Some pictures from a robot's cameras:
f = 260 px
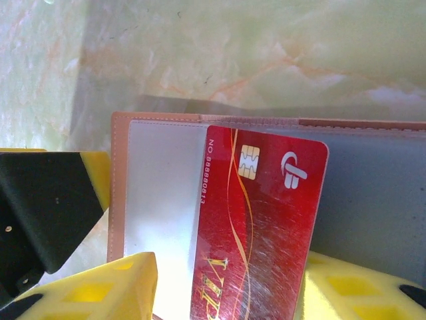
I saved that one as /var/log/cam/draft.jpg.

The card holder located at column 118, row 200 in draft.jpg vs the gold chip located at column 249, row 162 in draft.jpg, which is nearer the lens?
the gold chip
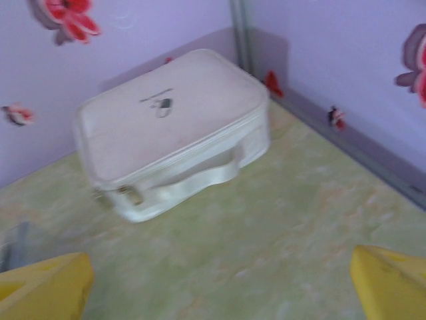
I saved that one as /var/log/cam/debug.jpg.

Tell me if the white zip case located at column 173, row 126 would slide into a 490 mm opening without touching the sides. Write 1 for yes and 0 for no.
1
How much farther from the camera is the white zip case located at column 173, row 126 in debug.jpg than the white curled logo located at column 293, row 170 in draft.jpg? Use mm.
260 mm
